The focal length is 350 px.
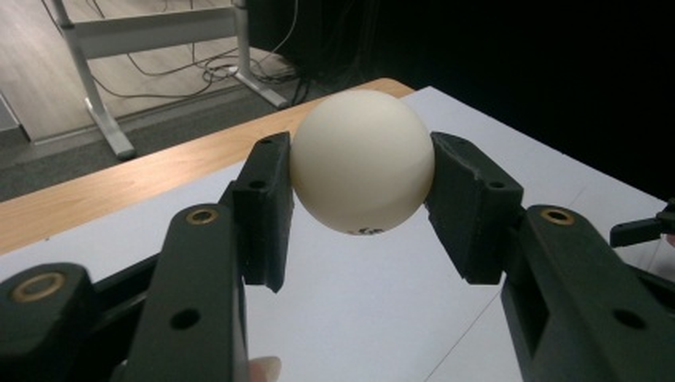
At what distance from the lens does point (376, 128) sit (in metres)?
0.098

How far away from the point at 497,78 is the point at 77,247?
1328 millimetres

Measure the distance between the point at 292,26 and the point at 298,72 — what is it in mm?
338

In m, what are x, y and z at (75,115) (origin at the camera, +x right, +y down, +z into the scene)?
(-1.260, -0.364, 1.650)

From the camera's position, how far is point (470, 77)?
1.343m

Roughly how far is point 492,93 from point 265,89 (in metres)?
1.243

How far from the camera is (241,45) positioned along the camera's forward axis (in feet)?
6.330

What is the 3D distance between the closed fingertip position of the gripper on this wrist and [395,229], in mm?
267

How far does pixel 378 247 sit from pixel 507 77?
3.722ft

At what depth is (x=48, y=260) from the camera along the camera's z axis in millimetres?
292

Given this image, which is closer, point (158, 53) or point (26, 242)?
point (26, 242)

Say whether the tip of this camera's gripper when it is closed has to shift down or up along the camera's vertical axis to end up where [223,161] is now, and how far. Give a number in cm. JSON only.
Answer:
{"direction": "up", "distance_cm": 3.4}

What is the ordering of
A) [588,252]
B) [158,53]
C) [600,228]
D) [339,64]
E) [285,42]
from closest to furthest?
[588,252] < [600,228] < [339,64] < [285,42] < [158,53]

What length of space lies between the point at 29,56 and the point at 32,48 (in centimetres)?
13.6

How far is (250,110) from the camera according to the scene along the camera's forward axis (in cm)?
186.8

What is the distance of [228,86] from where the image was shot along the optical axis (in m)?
2.041

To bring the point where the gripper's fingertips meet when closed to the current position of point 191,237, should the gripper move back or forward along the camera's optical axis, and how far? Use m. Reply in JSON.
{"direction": "back", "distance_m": 0.041}

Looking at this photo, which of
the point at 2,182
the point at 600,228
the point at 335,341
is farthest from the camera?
the point at 2,182

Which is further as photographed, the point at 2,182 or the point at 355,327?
the point at 2,182

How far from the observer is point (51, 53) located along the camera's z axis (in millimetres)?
2124

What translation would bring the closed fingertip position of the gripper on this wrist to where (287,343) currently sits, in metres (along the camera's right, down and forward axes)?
(-0.043, 0.121, 0.155)

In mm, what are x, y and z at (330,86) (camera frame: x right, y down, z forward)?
(-39, -616, 2041)

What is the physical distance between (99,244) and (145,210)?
0.051m

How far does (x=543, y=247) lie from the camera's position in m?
0.065

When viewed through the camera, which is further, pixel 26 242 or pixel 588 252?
pixel 26 242

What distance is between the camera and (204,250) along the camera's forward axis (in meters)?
0.064

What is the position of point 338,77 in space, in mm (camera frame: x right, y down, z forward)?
(7, -591, 1793)
